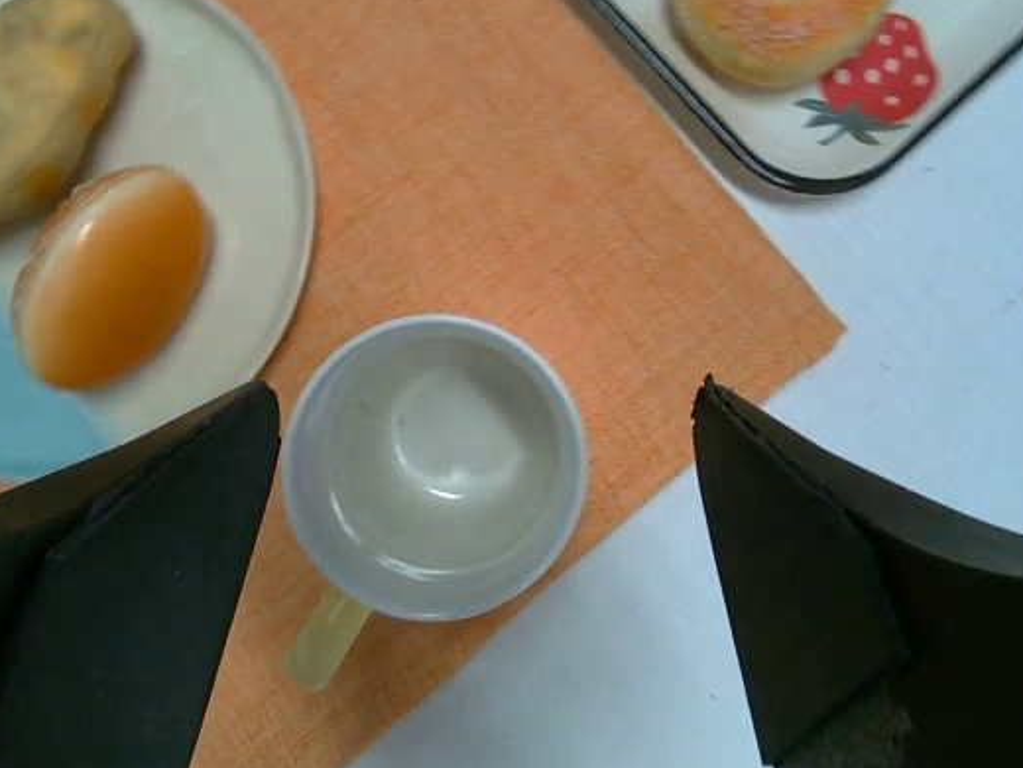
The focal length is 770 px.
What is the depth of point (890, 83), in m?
0.32
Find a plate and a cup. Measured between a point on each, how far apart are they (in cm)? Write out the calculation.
Plate: at (205, 107), depth ≈ 30.4 cm
Cup: at (435, 449), depth ≈ 29.6 cm
Difference across the image ≈ 16.3 cm
Depth difference = 30.4 − 29.6 = 0.8 cm
Total distance = √(difference across the image² + depth difference²) = √(16.3² + 0.8²) = 16.3 cm
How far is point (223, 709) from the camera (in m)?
0.29
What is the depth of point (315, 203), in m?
0.31
